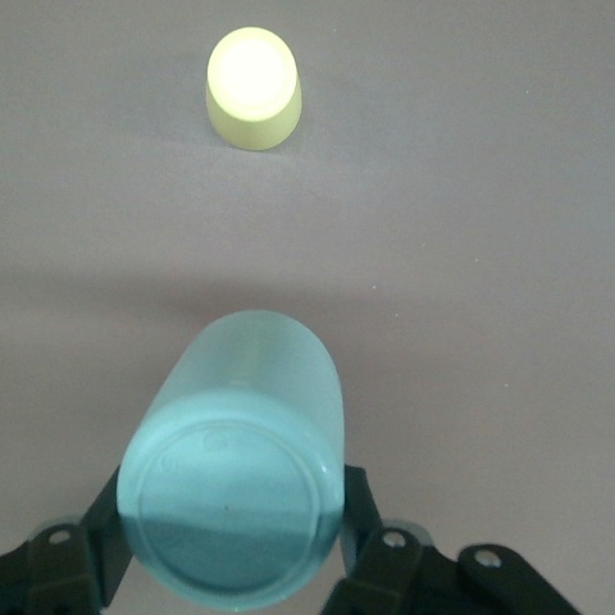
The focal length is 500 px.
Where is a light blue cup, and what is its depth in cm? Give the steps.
Pixel: (229, 479)
Opposite edges: (148, 408), (341, 514)
Size in the image = sqrt((341 - 148)^2 + (514 - 408)^2) = 220 px
Physical size: about 5.6 cm
Distance from the camera = focal length * physical size / size in the image = 500 * 5.6 / 220 = 12.7 cm
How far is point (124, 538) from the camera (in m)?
0.131
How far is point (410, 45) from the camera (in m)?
0.386
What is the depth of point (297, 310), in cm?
42.5
